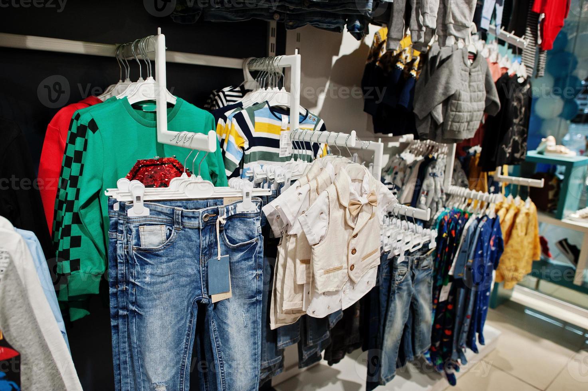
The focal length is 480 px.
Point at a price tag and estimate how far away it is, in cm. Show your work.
Pixel: (285, 139)
Endpoints: (284, 115), (285, 156)
Size in pixels = √((285 − 284)² + (156 − 115)²) = 41 px
True size ≈ 10.7 cm
Depth = focal length × true size / size in pixels = 480 × 10.7 / 41 = 125.3 cm
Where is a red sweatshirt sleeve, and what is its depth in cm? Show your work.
Pixel: (56, 154)
Endpoints: (49, 232), (72, 103)
Size in pixels = √((72 − 49)² + (232 − 103)²) = 131 px
True size ≈ 27.4 cm
Depth = focal length × true size / size in pixels = 480 × 27.4 / 131 = 100.4 cm
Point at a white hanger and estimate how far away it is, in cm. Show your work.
Pixel: (148, 83)
Endpoints: (141, 38), (149, 100)
Size in pixels = √((149 − 141)² + (100 − 38)²) = 63 px
True size ≈ 13.8 cm
Depth = focal length × true size / size in pixels = 480 × 13.8 / 63 = 105.1 cm
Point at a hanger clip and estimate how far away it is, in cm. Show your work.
Pixel: (137, 200)
Endpoints: (135, 180), (138, 216)
Size in pixels = √((138 − 135)² + (216 − 180)²) = 36 px
True size ≈ 6.6 cm
Depth = focal length × true size / size in pixels = 480 × 6.6 / 36 = 88.0 cm
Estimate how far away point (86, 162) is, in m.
0.976
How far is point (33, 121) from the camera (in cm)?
112.3
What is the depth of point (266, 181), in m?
1.110
